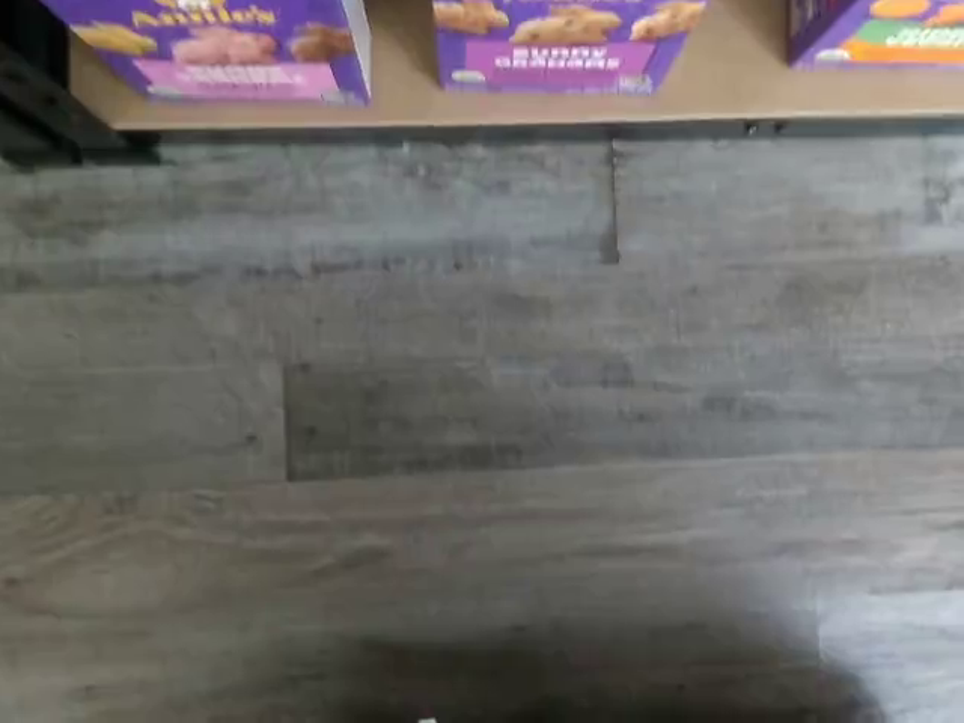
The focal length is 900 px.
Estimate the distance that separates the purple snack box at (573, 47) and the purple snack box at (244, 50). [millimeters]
176
